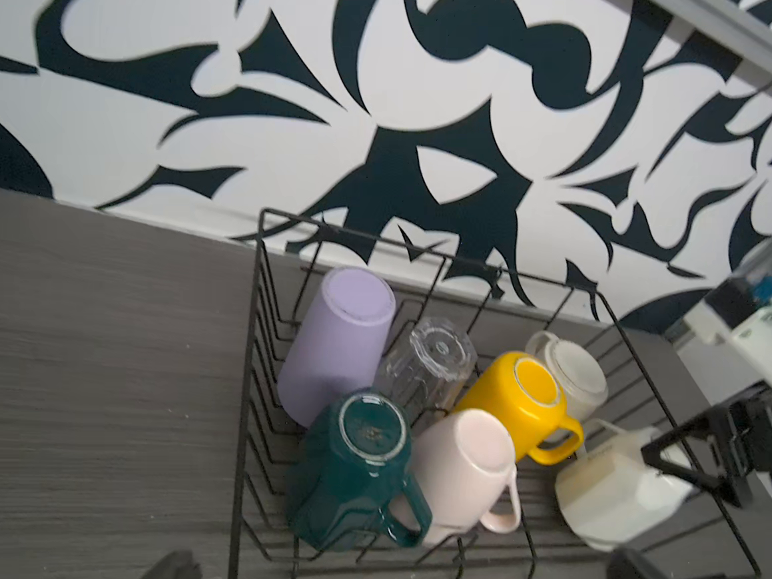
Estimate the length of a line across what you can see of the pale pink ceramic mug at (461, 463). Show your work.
Actual size ≈ 8.4 cm
Edges: (453, 413), (473, 525)
Size in pixels = √((473 − 453)² + (525 − 413)²) = 114 px
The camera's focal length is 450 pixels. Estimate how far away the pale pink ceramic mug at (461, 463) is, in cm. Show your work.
Distance from the camera = focal length × actual size / size in pixels = 450 × 8.4 / 114 = 33.2 cm
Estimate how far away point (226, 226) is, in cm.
57.8
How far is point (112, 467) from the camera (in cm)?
34.7
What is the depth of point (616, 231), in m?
0.70
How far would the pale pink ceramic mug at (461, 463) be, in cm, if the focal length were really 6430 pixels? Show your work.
Distance from the camera = focal length × actual size / size in pixels = 6430 × 8.4 / 114 = 473.8 cm
